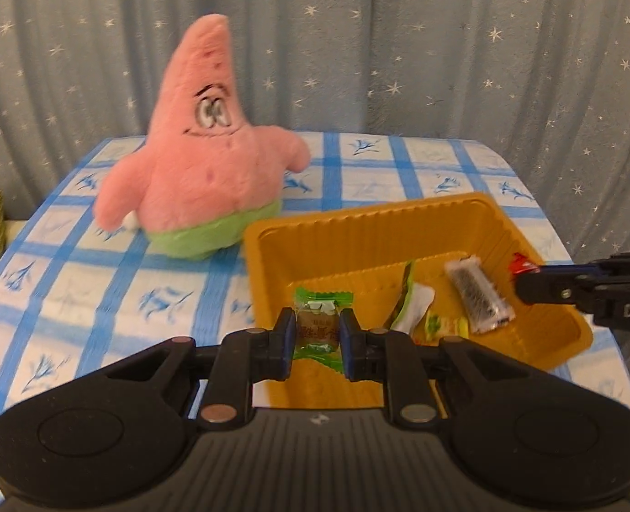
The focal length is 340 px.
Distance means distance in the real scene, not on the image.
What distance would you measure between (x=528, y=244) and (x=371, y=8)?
472mm

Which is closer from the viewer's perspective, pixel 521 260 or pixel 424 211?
pixel 521 260

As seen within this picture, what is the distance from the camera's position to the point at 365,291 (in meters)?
0.34

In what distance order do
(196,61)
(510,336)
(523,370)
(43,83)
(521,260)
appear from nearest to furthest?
(523,370)
(521,260)
(196,61)
(510,336)
(43,83)

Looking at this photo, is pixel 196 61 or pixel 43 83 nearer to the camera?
pixel 196 61

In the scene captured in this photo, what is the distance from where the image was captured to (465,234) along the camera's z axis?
0.37m

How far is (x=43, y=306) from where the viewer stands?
0.31m

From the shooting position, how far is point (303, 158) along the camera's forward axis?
1.313 feet

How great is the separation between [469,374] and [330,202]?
0.39 m

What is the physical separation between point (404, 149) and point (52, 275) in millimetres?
574

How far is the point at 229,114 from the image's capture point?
1.033 feet

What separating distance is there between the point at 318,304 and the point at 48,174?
900 mm

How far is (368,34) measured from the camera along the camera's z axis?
18.52 inches

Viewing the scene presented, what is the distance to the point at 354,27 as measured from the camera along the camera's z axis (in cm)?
44.2

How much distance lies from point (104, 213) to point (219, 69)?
17.7 centimetres

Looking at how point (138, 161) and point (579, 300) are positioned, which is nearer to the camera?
point (579, 300)

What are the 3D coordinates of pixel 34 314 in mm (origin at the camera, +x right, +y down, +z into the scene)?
(-334, 77, 301)

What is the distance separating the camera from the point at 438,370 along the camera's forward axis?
89mm

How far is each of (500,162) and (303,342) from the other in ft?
1.85

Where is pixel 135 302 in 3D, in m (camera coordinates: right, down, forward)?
(-0.191, 0.052, 0.326)

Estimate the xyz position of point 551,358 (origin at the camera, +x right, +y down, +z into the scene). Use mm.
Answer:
(186, 85, 214)

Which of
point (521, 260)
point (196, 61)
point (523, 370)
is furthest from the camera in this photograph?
point (196, 61)

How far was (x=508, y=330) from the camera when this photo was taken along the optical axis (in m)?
0.30
